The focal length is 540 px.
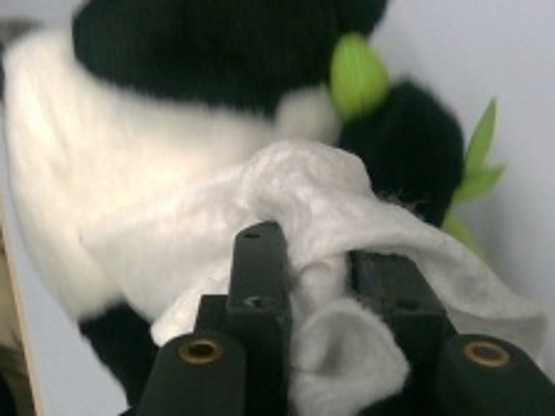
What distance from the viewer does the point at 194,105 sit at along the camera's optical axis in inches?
5.38

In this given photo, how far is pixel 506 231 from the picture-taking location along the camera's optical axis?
24.7 cm

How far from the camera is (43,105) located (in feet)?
0.47

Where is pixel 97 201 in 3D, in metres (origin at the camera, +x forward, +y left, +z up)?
(0.145, 0.049, 0.002)

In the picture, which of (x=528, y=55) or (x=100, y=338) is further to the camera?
(x=528, y=55)

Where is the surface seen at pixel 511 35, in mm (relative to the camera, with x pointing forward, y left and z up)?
(281, -119, 88)

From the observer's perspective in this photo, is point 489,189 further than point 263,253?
Yes

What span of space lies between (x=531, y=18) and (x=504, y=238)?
0.12m

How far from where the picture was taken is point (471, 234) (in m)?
0.25

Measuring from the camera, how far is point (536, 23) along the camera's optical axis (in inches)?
11.06

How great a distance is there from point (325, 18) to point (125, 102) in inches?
2.20

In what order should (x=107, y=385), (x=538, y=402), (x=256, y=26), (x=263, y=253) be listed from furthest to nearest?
(x=107, y=385) → (x=256, y=26) → (x=263, y=253) → (x=538, y=402)

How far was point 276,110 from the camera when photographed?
5.45 inches

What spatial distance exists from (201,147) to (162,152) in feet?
0.04

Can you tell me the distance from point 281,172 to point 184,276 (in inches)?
1.25

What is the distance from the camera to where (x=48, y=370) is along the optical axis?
0.26m

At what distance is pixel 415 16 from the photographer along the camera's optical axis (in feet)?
0.96

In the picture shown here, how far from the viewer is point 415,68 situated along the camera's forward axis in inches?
11.12

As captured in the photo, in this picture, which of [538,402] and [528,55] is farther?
[528,55]

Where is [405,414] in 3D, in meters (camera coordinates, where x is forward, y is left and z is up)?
(0.076, -0.018, -0.029)

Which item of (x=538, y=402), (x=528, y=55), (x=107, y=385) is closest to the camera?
(x=538, y=402)

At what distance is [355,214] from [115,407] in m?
0.20

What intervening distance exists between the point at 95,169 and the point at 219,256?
52 mm
